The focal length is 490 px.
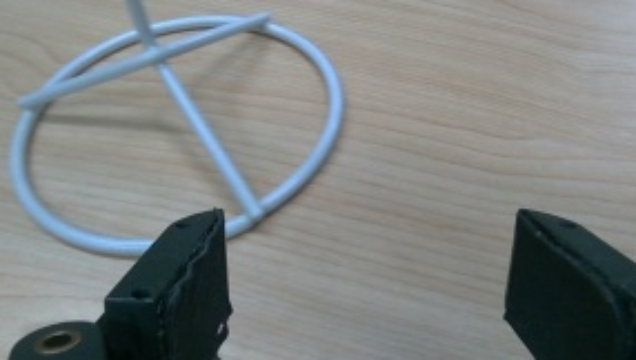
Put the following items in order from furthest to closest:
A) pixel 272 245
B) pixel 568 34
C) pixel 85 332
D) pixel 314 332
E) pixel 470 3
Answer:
pixel 470 3, pixel 568 34, pixel 272 245, pixel 314 332, pixel 85 332

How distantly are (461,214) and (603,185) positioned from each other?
0.053 meters

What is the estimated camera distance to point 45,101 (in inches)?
8.18

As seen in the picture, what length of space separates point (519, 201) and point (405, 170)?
41 mm

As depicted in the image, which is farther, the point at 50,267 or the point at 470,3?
the point at 470,3

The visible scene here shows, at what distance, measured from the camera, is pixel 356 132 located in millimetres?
194

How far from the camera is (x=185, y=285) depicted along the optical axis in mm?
74

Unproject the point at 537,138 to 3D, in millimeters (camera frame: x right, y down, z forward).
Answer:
(84, -16, 185)

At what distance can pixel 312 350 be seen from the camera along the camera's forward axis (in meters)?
0.139

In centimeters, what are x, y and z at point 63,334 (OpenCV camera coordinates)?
(-3.5, 2.1, 6.5)

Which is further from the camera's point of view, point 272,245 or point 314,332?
point 272,245

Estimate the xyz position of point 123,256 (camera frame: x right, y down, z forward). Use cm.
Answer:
(-6.6, 2.6, 16.5)

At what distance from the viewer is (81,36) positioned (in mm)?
252

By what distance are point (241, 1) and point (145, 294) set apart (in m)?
0.225

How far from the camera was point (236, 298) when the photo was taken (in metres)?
0.152

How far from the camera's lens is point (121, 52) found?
241 millimetres

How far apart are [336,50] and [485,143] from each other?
0.278ft

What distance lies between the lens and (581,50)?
0.216 meters

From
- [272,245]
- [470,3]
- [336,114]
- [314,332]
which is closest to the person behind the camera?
[314,332]

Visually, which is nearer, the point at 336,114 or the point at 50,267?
the point at 50,267

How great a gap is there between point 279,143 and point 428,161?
2.30 inches

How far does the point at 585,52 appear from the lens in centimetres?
21.5
